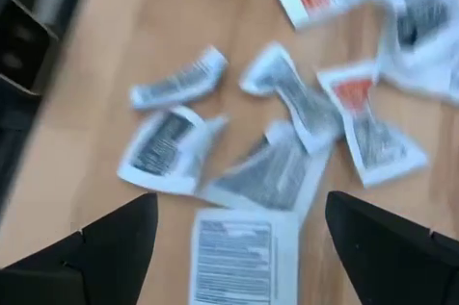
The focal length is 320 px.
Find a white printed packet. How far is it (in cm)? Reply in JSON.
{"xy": [388, 154], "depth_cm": 14.4}
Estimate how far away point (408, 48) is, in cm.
15.8
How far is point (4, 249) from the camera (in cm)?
17.2
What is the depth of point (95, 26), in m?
0.207
